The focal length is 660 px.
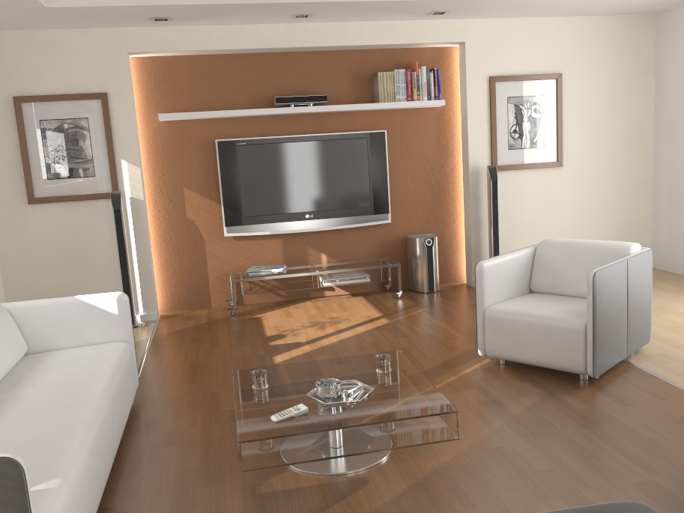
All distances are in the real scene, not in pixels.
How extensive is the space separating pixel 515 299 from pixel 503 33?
3102mm

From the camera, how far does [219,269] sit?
6273mm

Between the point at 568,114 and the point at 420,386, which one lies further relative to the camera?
the point at 568,114

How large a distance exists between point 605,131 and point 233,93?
11.9ft

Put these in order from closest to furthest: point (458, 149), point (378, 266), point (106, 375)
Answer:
point (106, 375) < point (378, 266) < point (458, 149)

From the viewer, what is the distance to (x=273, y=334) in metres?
5.22

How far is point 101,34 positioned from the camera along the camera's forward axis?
18.3ft

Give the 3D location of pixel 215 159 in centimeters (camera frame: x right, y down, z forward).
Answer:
(-116, -89, 613)

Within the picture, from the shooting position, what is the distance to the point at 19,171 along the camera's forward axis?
18.4 feet

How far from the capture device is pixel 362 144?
20.5ft

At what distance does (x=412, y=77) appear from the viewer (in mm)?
6174

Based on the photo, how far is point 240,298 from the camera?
6.35 meters

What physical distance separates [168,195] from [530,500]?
4.48m

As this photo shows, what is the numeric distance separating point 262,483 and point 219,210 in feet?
12.2

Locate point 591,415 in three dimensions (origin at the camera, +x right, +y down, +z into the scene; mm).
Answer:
(1252, 797, 3305)

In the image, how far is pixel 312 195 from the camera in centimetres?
624

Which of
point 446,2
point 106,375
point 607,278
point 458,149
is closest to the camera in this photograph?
point 106,375

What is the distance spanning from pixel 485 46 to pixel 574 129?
1.22 meters

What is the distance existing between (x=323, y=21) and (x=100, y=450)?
170 inches

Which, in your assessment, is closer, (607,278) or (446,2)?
(607,278)

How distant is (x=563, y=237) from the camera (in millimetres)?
6615

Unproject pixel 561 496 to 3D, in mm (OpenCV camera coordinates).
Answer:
(858, 937, 2572)

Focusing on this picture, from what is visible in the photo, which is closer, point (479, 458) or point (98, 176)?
point (479, 458)
